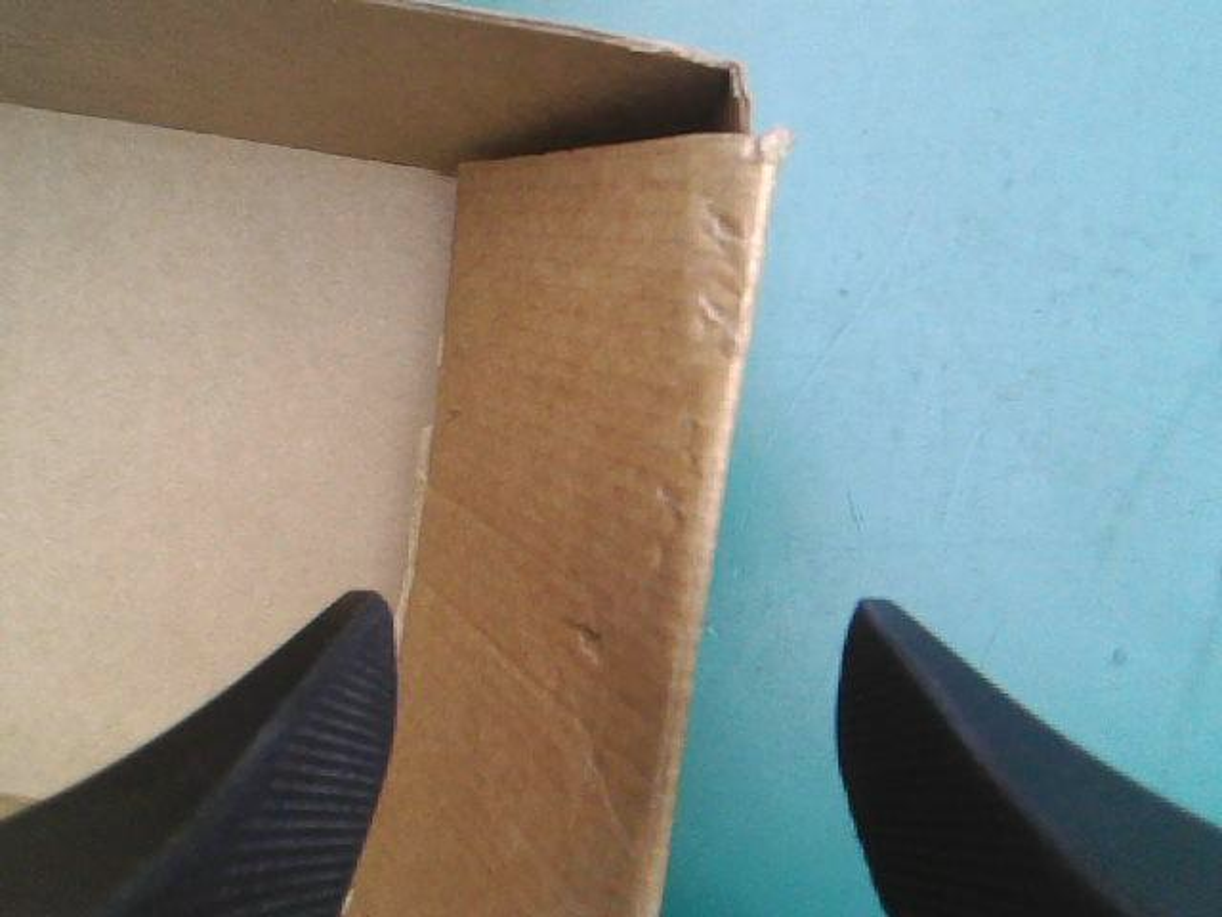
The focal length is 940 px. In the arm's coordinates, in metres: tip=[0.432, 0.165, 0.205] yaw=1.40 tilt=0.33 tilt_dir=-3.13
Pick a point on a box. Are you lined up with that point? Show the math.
Box: pixel (379, 285)
Spot straight below the gripper: (641, 524)
Offset right in the picture: about -0.067 m
Offset up in the picture: about 0.058 m
Picture right, in the arm's axes = (cos(yaw), sin(yaw)) = (cos(1.40), sin(1.40)) = (0.170, 0.985)
Picture up, in the arm's axes = (-sin(yaw), cos(yaw)) = (-0.985, 0.170)
Move = offset right * picture right + offset up * picture up = -0.067 * (0.170, 0.985) + 0.058 * (-0.985, 0.170) = (-0.069, -0.056) m
Target = tip + move = (0.432, 0.165) + (-0.069, -0.056) = (0.363, 0.109) m
Length of the move = sqrt((-0.069)^2 + (-0.056)^2) = 0.089 m
Lined up (within 0.02 m)? 0.089 >= 0.02, so no
